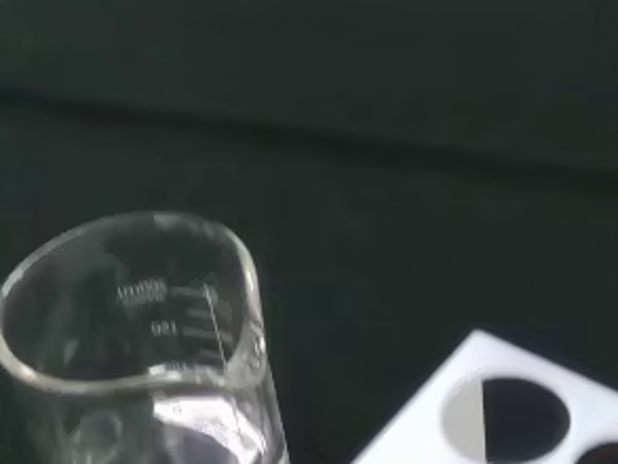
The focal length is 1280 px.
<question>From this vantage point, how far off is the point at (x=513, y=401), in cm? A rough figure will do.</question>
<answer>roughly 32 cm</answer>
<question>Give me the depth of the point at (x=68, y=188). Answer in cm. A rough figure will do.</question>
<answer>roughly 54 cm</answer>
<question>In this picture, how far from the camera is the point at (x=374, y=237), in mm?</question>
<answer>roughly 496 mm</answer>
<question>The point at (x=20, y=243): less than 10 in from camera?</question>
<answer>nope</answer>
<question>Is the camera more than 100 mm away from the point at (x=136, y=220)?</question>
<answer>yep</answer>
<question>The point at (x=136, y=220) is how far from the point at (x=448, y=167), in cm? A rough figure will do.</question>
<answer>roughly 19 cm</answer>
